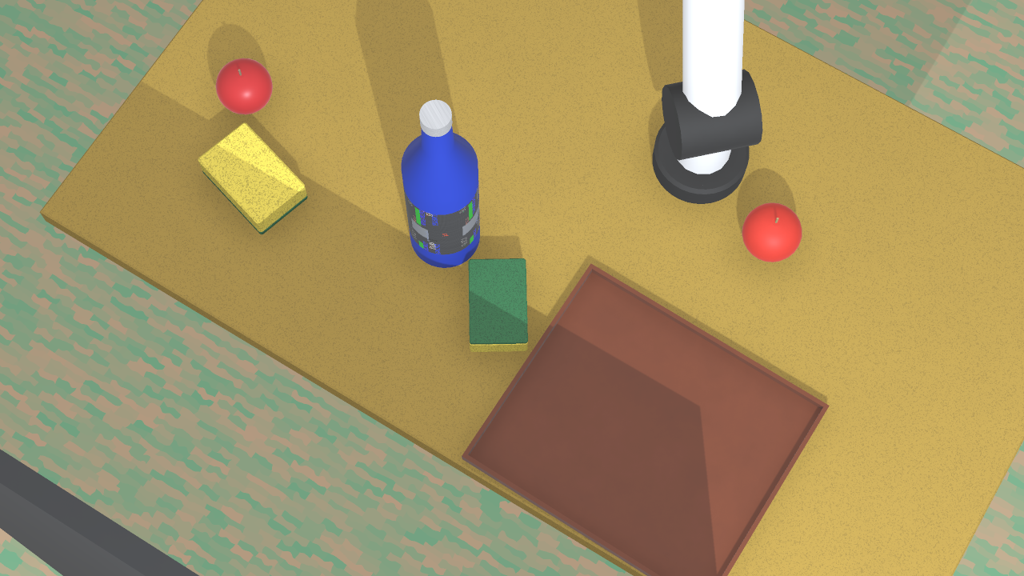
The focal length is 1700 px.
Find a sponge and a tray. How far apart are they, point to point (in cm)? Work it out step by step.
Sponge: pixel (253, 178), depth ≈ 183.6 cm
Tray: pixel (646, 432), depth ≈ 177.5 cm
Difference in the image plane ≈ 49.8 cm
Depth difference = 183.6 − 177.5 = 6.1 cm
Distance = √(difference in the image plane² + depth difference²) = √(49.8² + 6.1²) = 50.2 cm
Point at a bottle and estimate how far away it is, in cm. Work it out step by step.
Position in the image: (442, 190)
Edge pixels: (403, 185), (477, 182)
Apparent size = √((477 − 403)² + (185 − 182)²) = 74 px
True size ≈ 7.3 cm
Depth = focal length × true size ÷ apparent size = 1700 × 7.3 ÷ 74 = 167.7 cm
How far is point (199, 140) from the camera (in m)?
1.889
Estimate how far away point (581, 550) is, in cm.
264.3
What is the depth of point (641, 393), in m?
1.790
